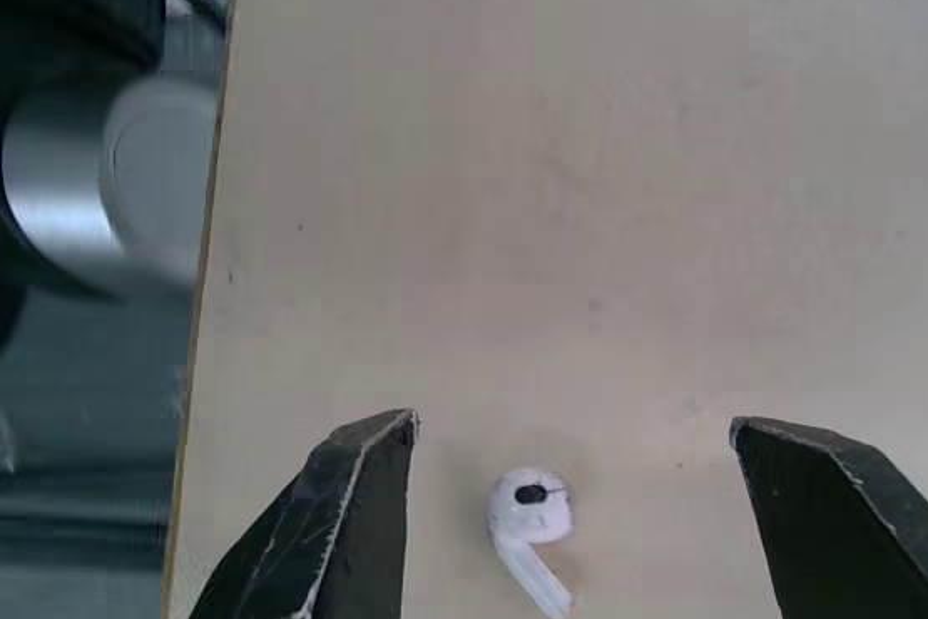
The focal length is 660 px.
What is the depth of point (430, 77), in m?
0.130
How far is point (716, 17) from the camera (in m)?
0.134
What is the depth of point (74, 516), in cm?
83.6
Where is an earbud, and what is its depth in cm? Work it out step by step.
Location: (529, 511)
Edge pixels: (529, 469), (529, 593)
Apparent size = 593 - 469 = 124 px
Physical size ~ 2.4 cm
Distance from the camera = focal length * physical size / apparent size = 660 * 2.4 / 124 = 12.8 cm
